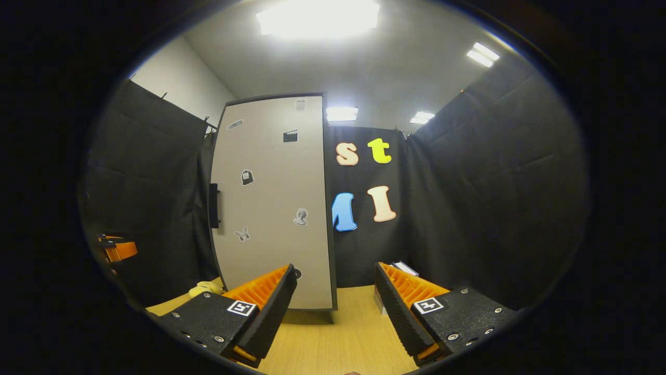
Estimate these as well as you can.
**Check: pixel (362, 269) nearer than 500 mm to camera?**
no

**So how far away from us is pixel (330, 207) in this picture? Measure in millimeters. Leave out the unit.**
438

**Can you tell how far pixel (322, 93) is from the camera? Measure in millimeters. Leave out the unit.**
473

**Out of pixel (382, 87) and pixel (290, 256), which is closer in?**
pixel (290, 256)

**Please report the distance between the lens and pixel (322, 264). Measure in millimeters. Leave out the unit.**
422

